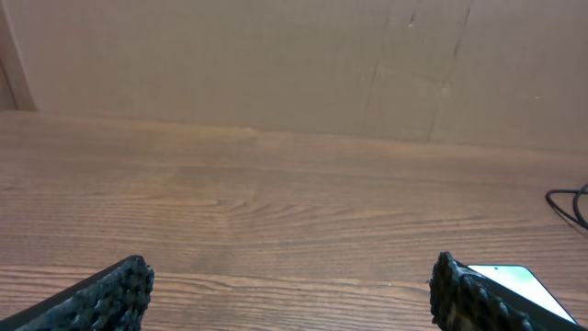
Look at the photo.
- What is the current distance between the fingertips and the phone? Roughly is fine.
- 331 millimetres
